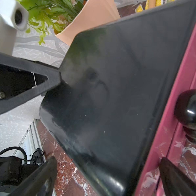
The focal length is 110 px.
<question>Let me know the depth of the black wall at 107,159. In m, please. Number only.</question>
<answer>0.084</answer>
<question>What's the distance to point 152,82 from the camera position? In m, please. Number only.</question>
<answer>0.085</answer>
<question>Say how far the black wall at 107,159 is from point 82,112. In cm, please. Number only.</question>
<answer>5.7</answer>
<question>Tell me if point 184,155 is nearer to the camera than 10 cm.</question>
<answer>Nope.</answer>
